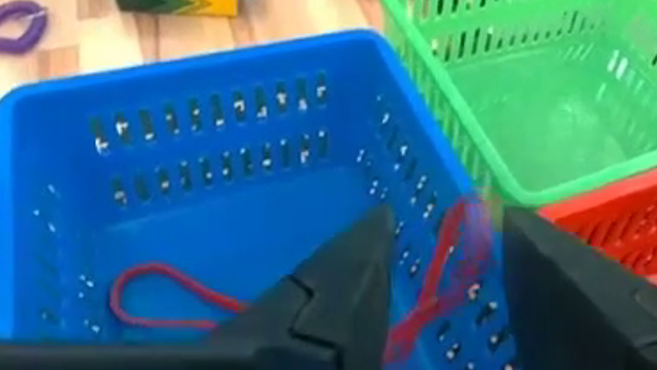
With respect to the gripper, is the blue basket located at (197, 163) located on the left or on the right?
left
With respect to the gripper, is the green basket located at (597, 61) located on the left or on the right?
right
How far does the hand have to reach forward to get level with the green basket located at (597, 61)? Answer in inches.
around 7.2in
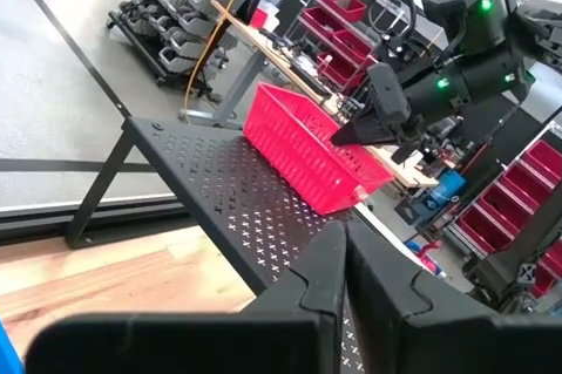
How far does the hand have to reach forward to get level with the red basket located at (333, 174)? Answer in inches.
around 9.2in
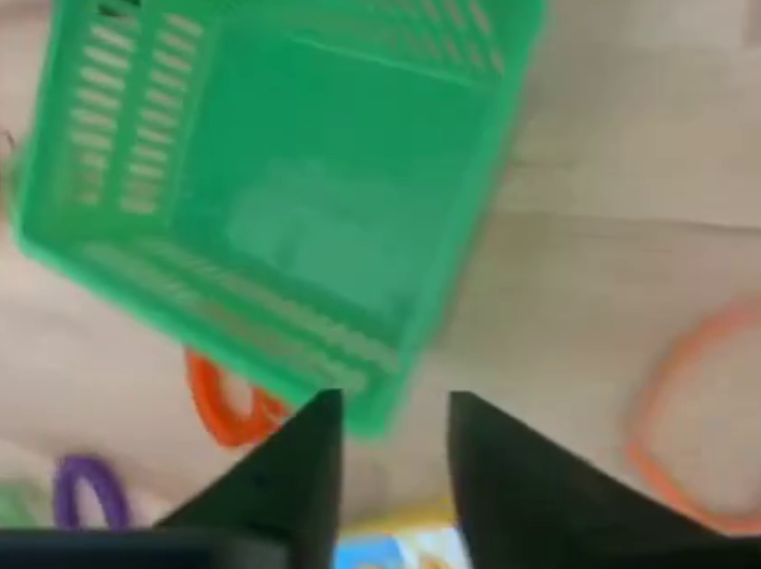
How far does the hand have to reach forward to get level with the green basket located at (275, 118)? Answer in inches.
around 5.2in
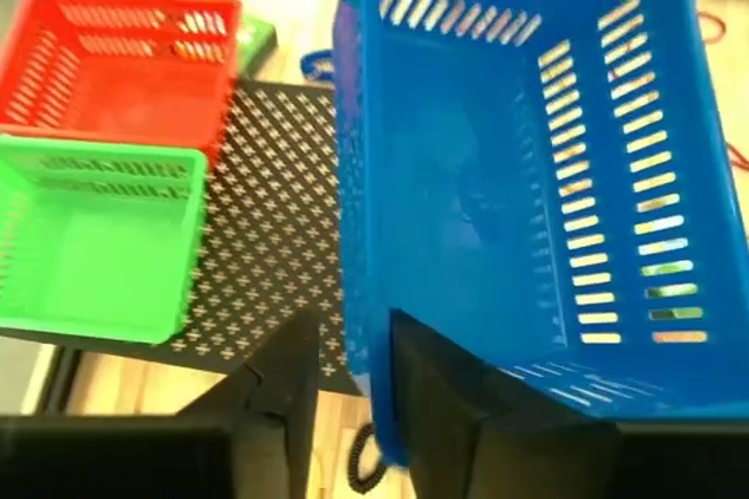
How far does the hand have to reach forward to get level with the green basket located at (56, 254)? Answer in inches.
around 7.6in
